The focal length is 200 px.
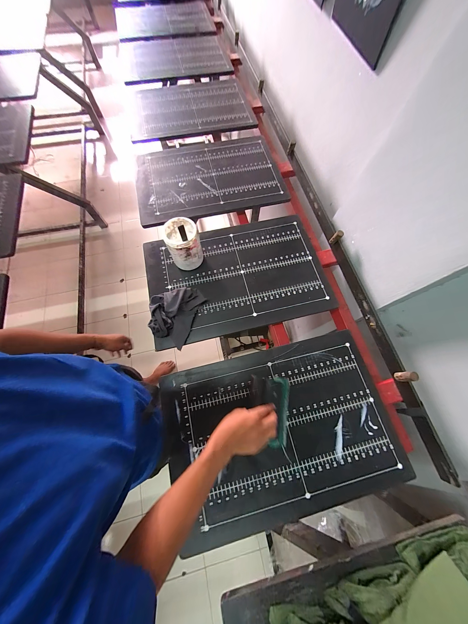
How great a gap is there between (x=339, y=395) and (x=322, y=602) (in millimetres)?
417

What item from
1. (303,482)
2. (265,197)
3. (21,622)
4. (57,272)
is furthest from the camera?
(57,272)

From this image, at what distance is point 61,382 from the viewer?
0.998 ft

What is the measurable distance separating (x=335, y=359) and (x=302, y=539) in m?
0.675

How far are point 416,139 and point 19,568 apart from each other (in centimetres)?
89.4

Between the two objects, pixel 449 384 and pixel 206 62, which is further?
pixel 206 62

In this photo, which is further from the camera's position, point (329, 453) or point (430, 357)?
point (430, 357)

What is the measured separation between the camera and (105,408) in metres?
0.358

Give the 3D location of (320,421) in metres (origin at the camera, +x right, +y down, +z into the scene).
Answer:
(0.236, 0.298, 0.540)

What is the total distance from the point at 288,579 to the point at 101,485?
511mm

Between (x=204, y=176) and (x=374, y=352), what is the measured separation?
1.021m

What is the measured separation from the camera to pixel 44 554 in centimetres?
16.6

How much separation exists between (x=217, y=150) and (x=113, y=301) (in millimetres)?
1351

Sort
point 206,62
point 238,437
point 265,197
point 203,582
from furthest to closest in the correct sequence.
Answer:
1. point 206,62
2. point 203,582
3. point 265,197
4. point 238,437

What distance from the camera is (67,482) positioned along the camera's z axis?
0.699 feet

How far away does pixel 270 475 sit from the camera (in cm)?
49.9

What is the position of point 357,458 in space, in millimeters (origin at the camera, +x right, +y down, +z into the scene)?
(321, 382, 515)

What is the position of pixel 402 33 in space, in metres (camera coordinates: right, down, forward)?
(0.413, -0.684, 0.486)

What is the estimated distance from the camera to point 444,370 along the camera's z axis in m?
0.578

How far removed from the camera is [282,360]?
59.4 cm

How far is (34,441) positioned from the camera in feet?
0.705

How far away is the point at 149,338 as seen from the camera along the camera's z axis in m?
1.551
